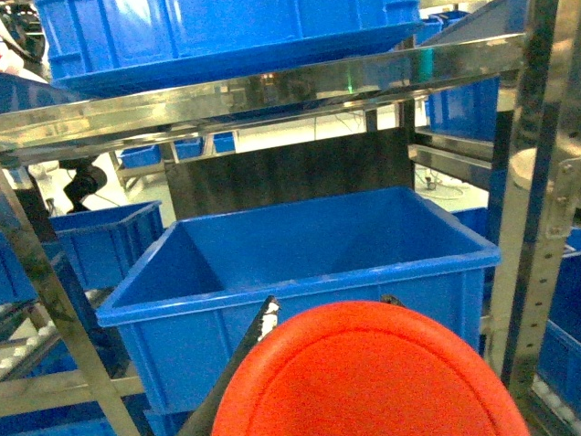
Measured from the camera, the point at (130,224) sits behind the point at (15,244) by 20.3 inches.
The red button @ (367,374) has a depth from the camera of 3.4 inches.
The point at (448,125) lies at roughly 41.2 inches from the camera.
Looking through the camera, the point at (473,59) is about 16.0 inches away.
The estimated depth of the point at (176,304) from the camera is 16.0 inches.
